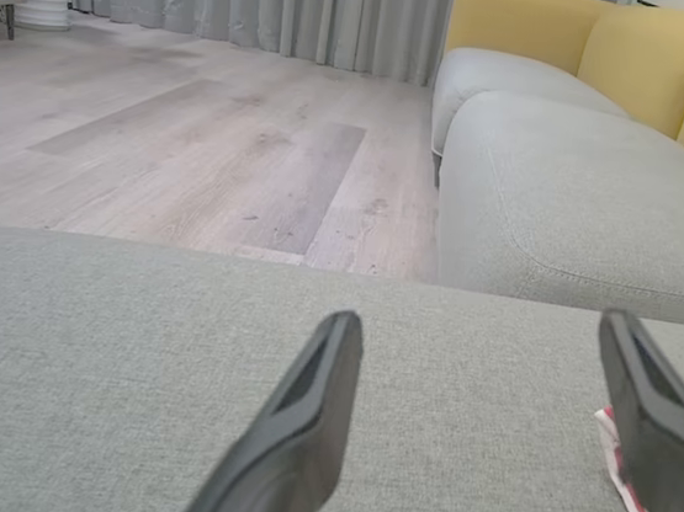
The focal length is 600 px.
What's the distance from my viewpoint to point [561, 195]?
=> 2.4 feet
What's the distance from my viewpoint to point [408, 219]?
=> 5.1 feet
What's the distance from my viewpoint to point [227, 150]?
=> 6.0 feet
What's the distance from my viewpoint to point [631, 43]?
=> 6.4 feet
What's the distance from my viewpoint to point [276, 324]?
=> 1.1 feet
